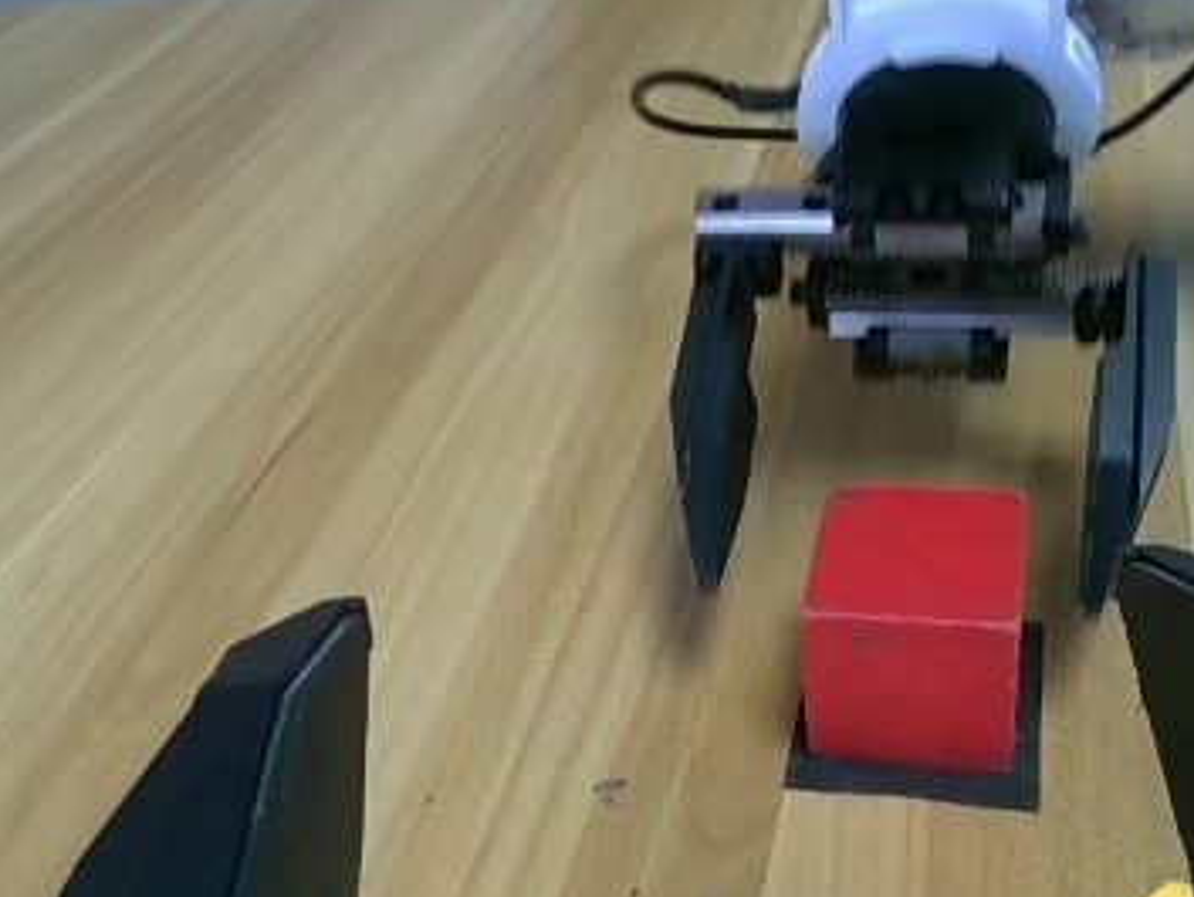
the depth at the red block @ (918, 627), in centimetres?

24.2 centimetres.

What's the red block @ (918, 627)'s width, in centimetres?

3.9 centimetres.

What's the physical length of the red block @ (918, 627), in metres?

0.055 metres.

